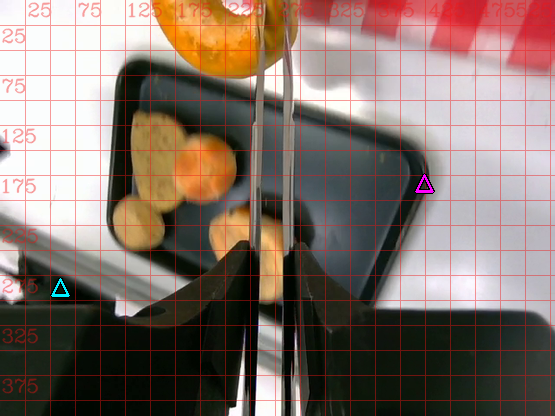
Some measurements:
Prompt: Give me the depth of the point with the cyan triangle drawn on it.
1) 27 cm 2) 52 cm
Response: 2

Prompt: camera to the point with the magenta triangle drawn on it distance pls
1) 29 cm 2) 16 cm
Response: 1

